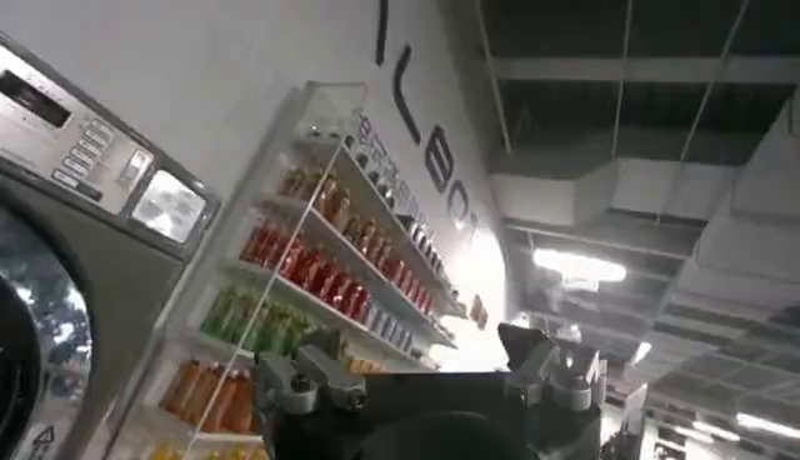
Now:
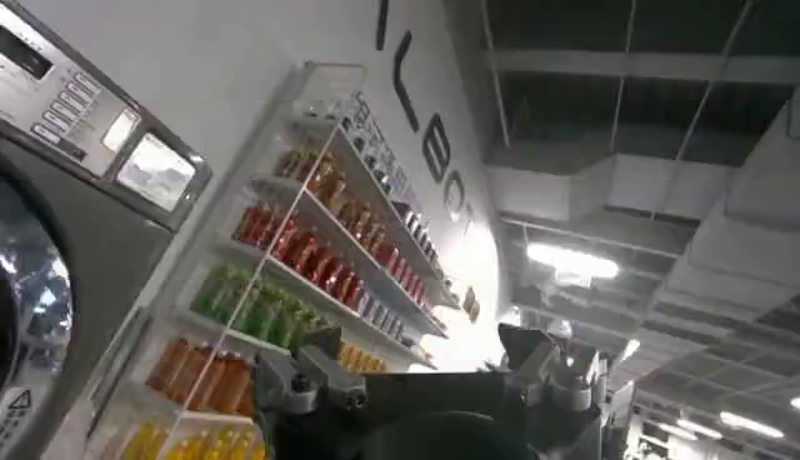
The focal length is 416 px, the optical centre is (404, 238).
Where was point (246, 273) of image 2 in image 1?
[255, 292]
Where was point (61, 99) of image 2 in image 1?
[79, 145]
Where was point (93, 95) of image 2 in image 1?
[108, 139]
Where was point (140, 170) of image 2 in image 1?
[153, 206]
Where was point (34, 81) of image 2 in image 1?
[54, 130]
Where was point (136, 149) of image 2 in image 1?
[149, 186]
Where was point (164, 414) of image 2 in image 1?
[178, 436]
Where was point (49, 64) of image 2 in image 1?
[68, 113]
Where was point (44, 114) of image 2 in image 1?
[64, 160]
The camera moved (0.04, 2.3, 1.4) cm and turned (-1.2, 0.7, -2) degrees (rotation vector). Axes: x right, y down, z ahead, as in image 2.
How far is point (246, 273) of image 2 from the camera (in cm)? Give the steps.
In image 1: (255, 292)
Lens distortion: small
Without the rotation = (255, 292) rotated by (1.2, -0.7, 2) degrees = (248, 278)
Disparity in y = 278 - 273 = 5 px, too small to triangulate
Depth by eye ≈ 155.5 cm
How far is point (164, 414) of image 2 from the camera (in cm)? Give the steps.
In image 1: (178, 436)
Lens distortion: small
Without the rotation = (178, 436) rotated by (1.2, -0.7, 2) degrees = (167, 419)
Disparity in y = 419 - 414 = 5 px, too small to triangulate
Depth by eye ≈ 132.1 cm
